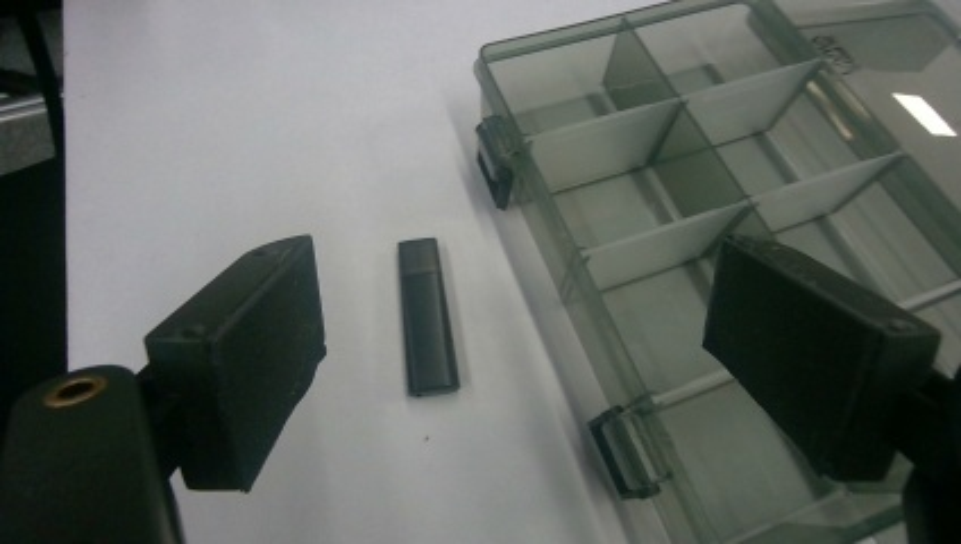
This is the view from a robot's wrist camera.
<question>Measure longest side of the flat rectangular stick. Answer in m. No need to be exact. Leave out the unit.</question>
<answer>0.06</answer>
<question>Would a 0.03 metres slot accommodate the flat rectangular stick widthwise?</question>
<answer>Yes.</answer>
